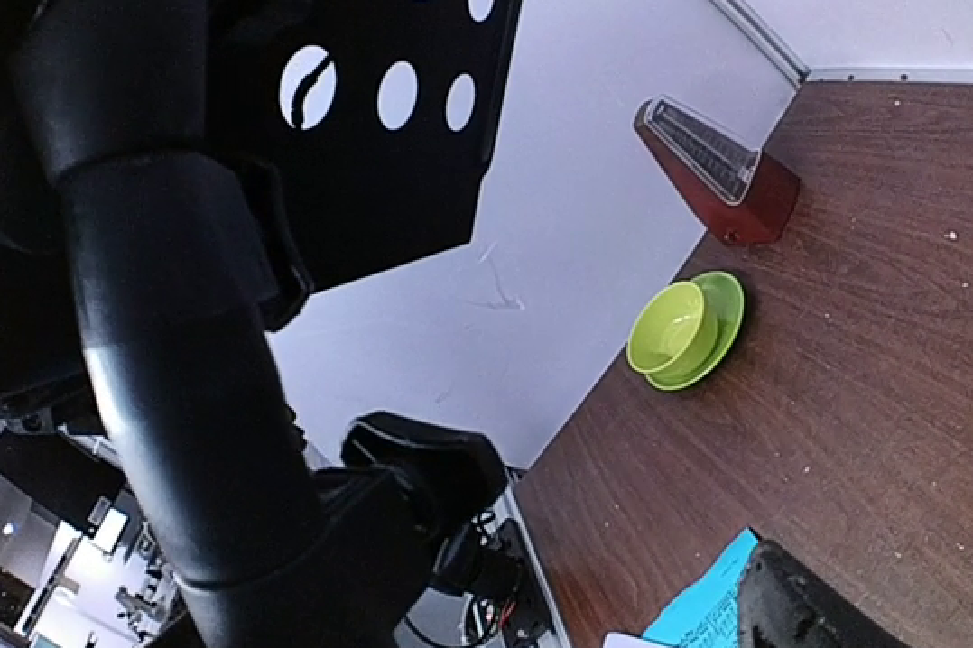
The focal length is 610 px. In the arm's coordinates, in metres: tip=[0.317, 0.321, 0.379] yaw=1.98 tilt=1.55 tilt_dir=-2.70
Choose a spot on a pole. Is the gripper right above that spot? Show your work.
Pole: pixel (194, 351)
Going straight down, the gripper lands at: (516, 583)
Error right in the image: about 0.026 m (measured in the arm's xy plane; from this camera angle, the point appears left of the landing spot)
Error up in the image: about -0.017 m (measured in the arm's xy plane; from this camera angle, the point appears above the landing spot)
Image right, in the arm's axes = (cos(yaw), sin(yaw)) = (cos(1.98), sin(1.98)) = (-0.398, 0.917)
Image up, in the arm's axes = (-sin(yaw), cos(yaw)) = (-0.917, -0.398)
Move = error right * image right + error up * image up = 0.026 * (-0.398, 0.917) + (-0.017) * (-0.917, -0.398) = (0.005, 0.031) m
Goal = tip + move = (0.317, 0.321) + (0.005, 0.031) = (0.322, 0.352) m
Distance to move = sqrt(0.005^2 + 0.031^2) = 0.031 m
Lined up (within 0.02 m)? 0.031 >= 0.02, so no
